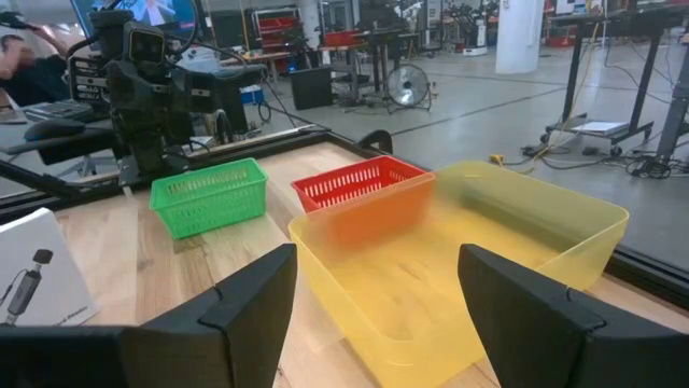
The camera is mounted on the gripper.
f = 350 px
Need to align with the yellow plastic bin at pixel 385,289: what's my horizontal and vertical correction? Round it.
Right: 0.03 m / down: 0.15 m
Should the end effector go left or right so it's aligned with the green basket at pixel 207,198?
Left
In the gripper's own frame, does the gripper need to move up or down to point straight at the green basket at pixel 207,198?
Down
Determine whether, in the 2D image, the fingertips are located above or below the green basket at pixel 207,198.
Below
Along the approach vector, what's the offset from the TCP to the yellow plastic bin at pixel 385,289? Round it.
0.19 m
